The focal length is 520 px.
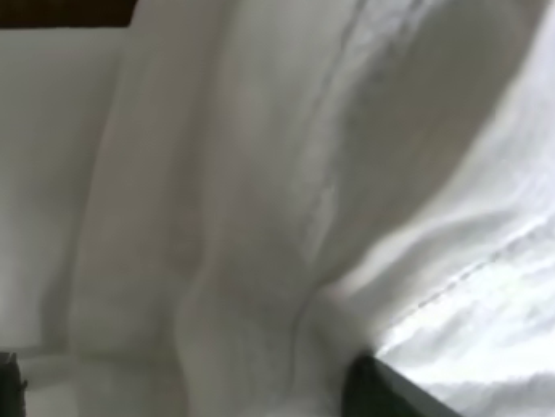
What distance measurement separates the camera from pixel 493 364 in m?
0.117

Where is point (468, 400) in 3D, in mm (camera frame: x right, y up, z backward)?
(39, -40, -118)

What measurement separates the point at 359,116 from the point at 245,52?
0.022m

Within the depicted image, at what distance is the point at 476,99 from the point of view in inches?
3.50

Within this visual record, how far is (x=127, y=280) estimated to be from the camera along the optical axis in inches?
3.81

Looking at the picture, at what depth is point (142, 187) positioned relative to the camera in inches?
3.58

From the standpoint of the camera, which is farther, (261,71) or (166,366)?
(166,366)

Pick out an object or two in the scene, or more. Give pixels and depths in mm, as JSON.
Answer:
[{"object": "shirt", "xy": [316, 192], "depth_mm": 91}]

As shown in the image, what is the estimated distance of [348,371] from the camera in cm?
10.0

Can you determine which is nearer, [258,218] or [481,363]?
[258,218]

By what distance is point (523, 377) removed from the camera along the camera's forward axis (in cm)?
12.2

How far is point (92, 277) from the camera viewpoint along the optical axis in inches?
3.77

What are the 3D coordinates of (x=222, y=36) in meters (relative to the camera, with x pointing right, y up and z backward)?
(-0.009, 0.027, -0.082)

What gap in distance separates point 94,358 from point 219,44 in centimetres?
6.7

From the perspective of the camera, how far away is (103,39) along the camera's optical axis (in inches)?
3.29

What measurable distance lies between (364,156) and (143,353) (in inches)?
2.24
